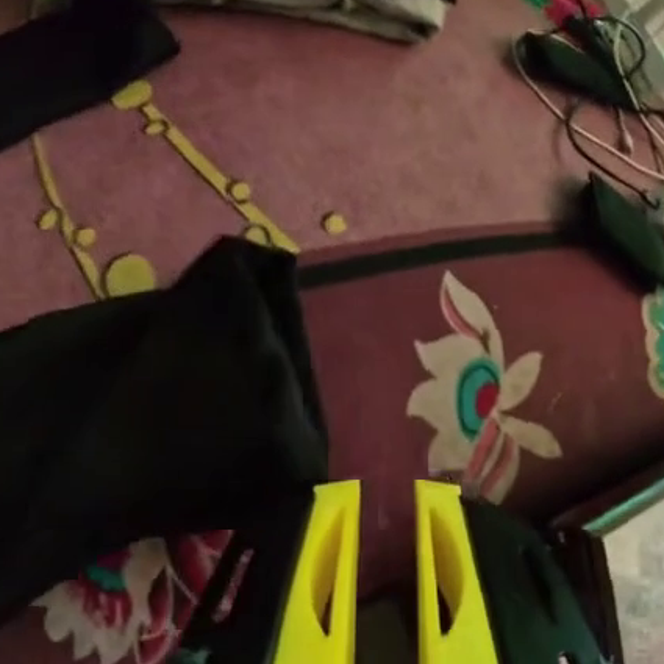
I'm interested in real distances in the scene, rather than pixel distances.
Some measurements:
From the spot at pixel (431, 153), how far is the spot at pixel (475, 400)?
=> approx. 27.7 centimeters
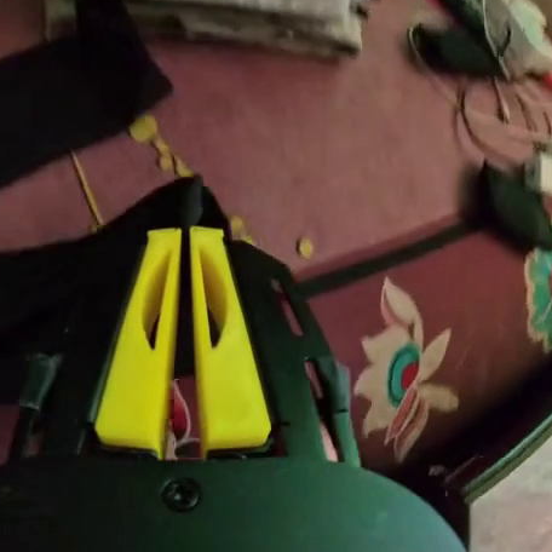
From the spot at pixel (283, 183), how far is the spot at pixel (64, 157)?
=> approx. 30.0 centimeters
